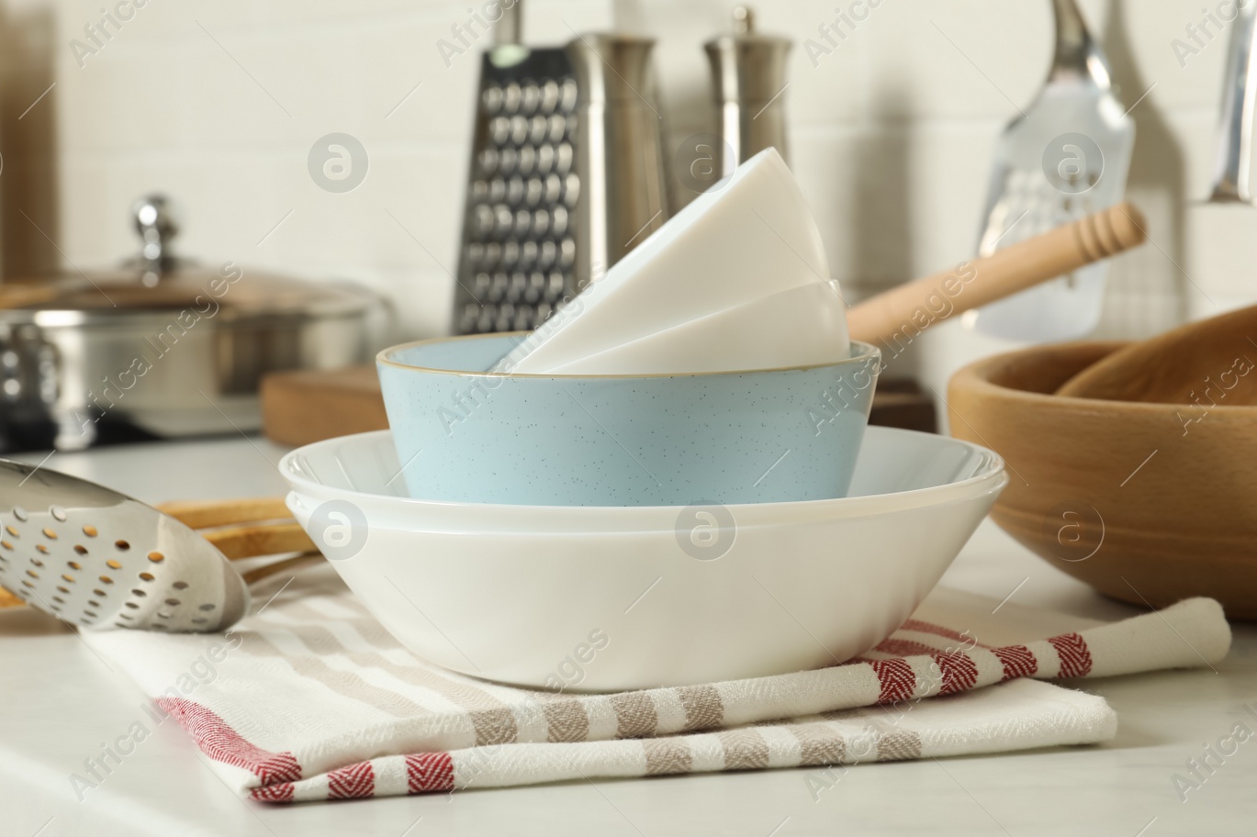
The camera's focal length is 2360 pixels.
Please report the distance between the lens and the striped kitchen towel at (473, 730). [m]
0.635 m
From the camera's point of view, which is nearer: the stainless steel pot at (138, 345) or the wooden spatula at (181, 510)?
the wooden spatula
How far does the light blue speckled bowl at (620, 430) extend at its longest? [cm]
13.4 cm
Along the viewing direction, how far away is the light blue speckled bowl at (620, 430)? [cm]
66.2 cm
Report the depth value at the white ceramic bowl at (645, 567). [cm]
64.0 cm
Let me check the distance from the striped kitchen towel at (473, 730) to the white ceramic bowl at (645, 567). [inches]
2.5 in
